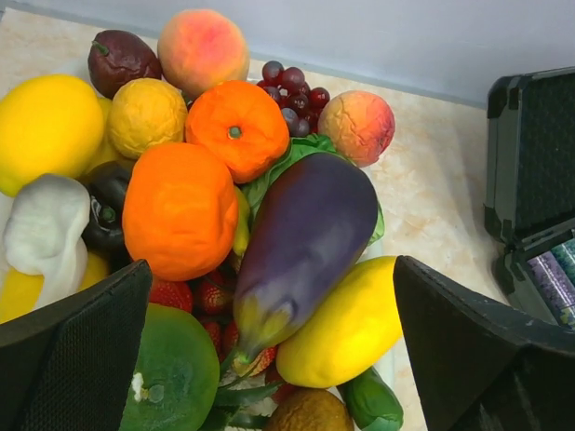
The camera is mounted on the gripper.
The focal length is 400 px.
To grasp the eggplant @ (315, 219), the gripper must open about 60 millimeters.
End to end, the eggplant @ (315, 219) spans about 123 millimeters.
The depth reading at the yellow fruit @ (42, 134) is 242 millimeters.
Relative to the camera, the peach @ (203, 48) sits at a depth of 315 millimeters.
